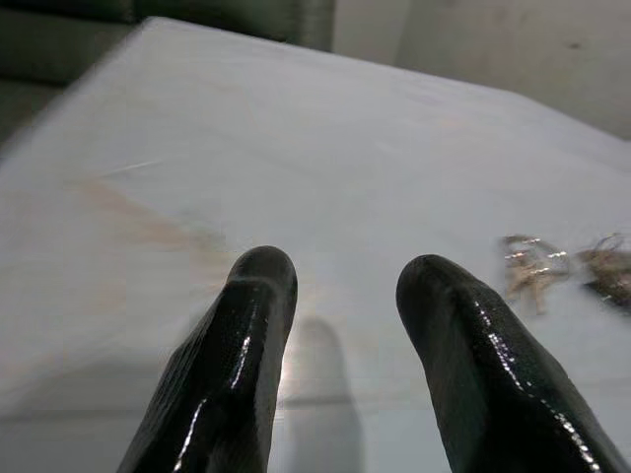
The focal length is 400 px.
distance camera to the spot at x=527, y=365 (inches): 2.4
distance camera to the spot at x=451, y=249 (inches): 9.5
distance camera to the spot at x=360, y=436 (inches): 5.1
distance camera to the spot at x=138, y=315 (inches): 5.9
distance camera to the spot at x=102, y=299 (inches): 6.0
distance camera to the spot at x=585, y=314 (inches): 8.5
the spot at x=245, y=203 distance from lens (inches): 9.3
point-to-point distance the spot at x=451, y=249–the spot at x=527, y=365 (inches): 7.3
